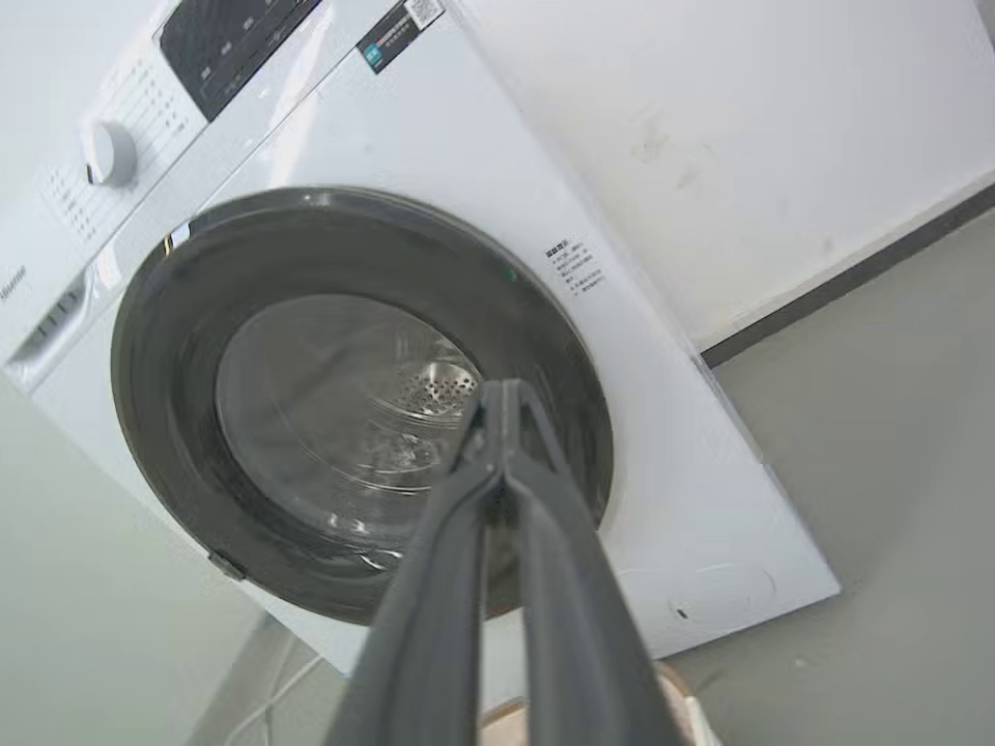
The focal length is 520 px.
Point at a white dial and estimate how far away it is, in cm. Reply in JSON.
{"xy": [108, 143], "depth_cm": 41.2}
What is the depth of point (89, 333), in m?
0.506
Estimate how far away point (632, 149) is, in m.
0.906
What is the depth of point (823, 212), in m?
0.915
